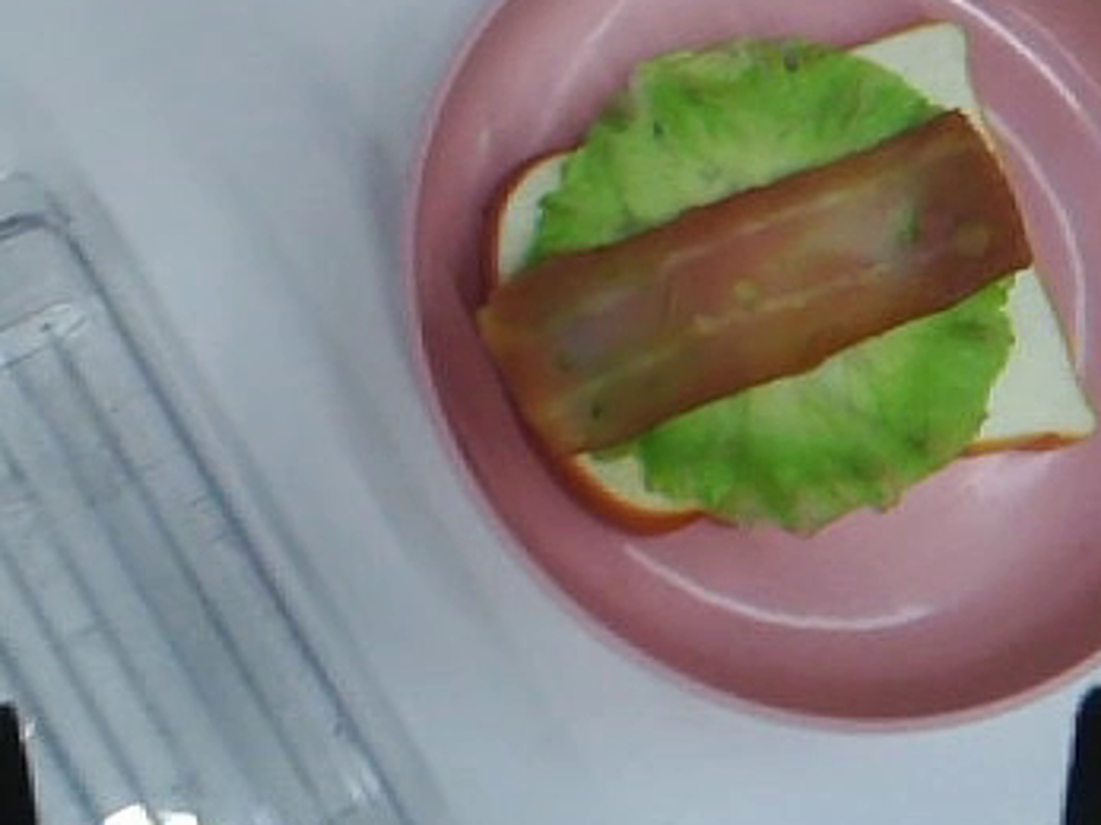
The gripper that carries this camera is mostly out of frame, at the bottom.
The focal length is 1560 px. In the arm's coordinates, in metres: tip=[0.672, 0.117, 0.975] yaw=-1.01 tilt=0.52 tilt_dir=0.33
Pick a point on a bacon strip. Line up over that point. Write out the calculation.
Bacon strip: at (747, 290)
Where the gripper would land: (383, 675)
Gap right in the image ≈ 0.078 m
Gap up in the image ≈ 0.088 m
Image right, in the arm's axes = (cos(yaw), sin(yaw)) = (cos(-1.01), sin(-1.01)) = (0.532, -0.847)
Image up, in the arm's axes = (-sin(yaw), cos(yaw)) = (0.847, 0.532)
Move = gap right × image right + gap up × image up = 0.078 × (0.532, -0.847) + 0.088 × (0.847, 0.532) = (0.116, -0.019) m
Target = tip + move = (0.672, 0.117) + (0.116, -0.019) = (0.788, 0.098) m
Distance to move = √(0.116² + (-0.019)²) = 0.118 m
Lined up before the move (within 0.02 m)? 0.118 ≥ 0.02, so no
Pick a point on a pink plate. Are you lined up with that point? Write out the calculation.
Pink plate: at (956, 604)
Where the gripper would land: (383, 675)
Gap right in the image ≈ 0.137 m
Gap up in the image ≈ 0.018 m
Image right, in the arm's axes = (cos(yaw), sin(yaw)) = (cos(-1.01), sin(-1.01)) = (0.532, -0.847)
Image up, in the arm's axes = (-sin(yaw), cos(yaw)) = (0.847, 0.532)
Move = gap right × image right + gap up × image up = 0.137 × (0.532, -0.847) + 0.018 × (0.847, 0.532) = (0.088, -0.106) m
Target = tip + move = (0.672, 0.117) + (0.088, -0.106) = (0.760, 0.011) m
Distance to move = √(0.088² + (-0.106)²) = 0.138 m
Lined up (within 0.02 m)? 0.138 ≥ 0.02, so no
